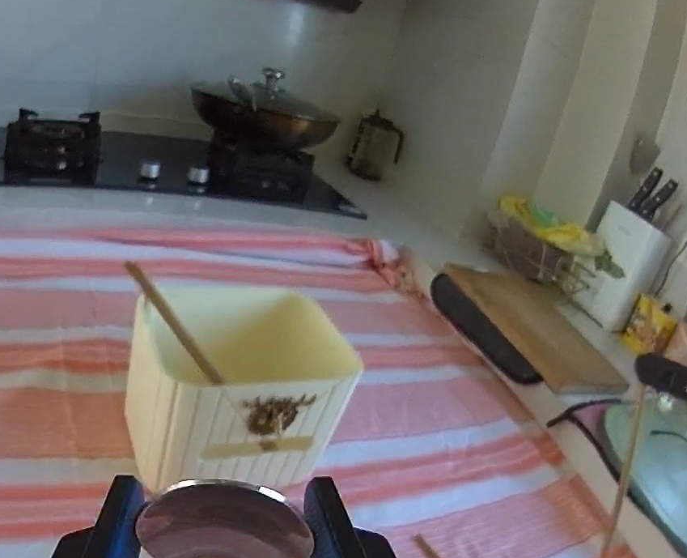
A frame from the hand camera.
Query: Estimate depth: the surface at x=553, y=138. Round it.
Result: The surface at x=553, y=138 sits about 111 centimetres away.
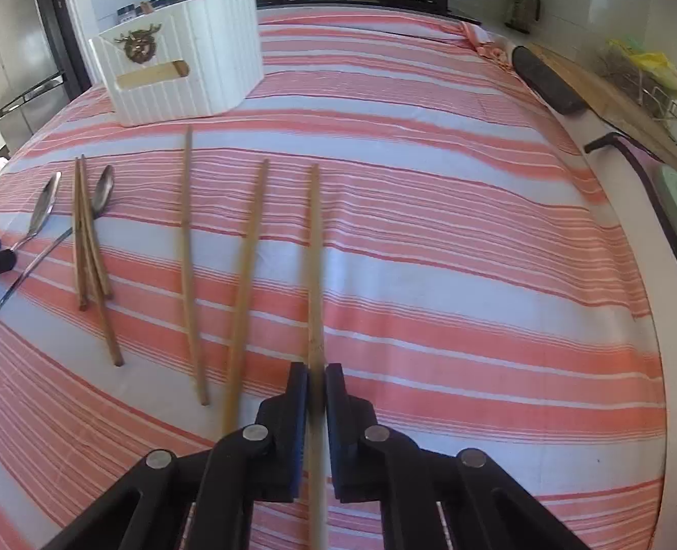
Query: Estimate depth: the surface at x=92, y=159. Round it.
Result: The surface at x=92, y=159 sits about 23 centimetres away.
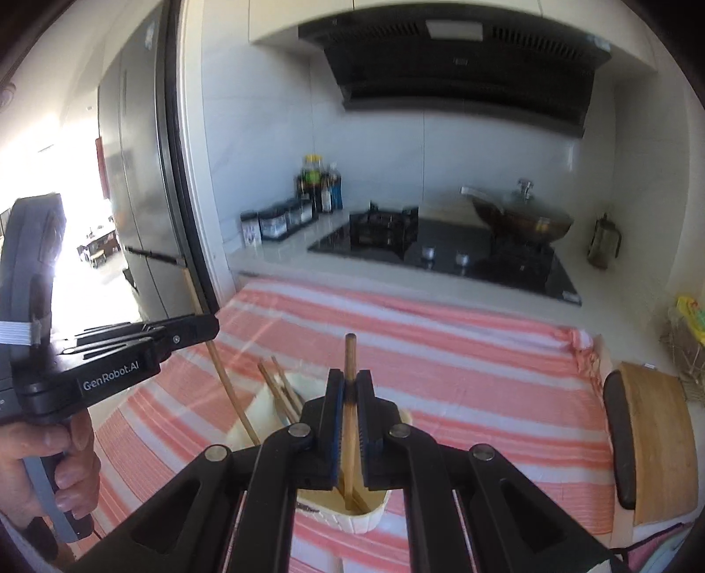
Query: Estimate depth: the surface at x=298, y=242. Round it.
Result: The surface at x=298, y=242 sits about 81 centimetres away.
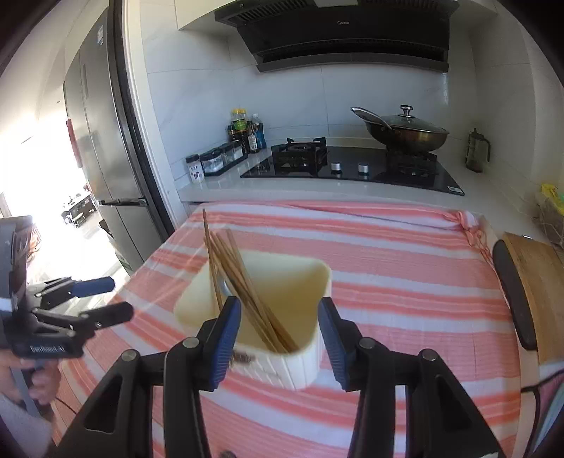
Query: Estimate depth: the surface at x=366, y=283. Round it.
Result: The surface at x=366, y=283 sits about 36 centimetres away.
